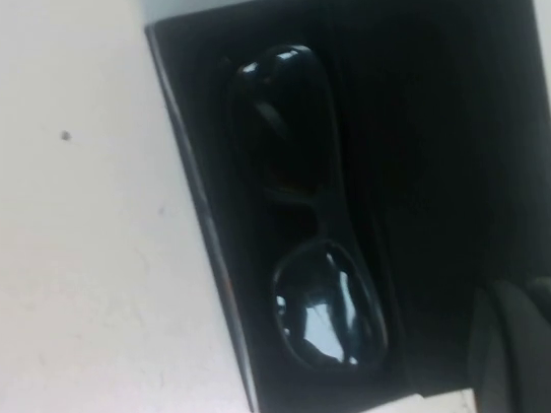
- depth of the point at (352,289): 9.8 inches
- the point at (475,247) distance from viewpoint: 9.7 inches
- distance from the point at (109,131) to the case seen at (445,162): 5.2 inches
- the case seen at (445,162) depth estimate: 9.5 inches
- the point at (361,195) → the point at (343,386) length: 3.2 inches
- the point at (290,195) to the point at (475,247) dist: 3.1 inches
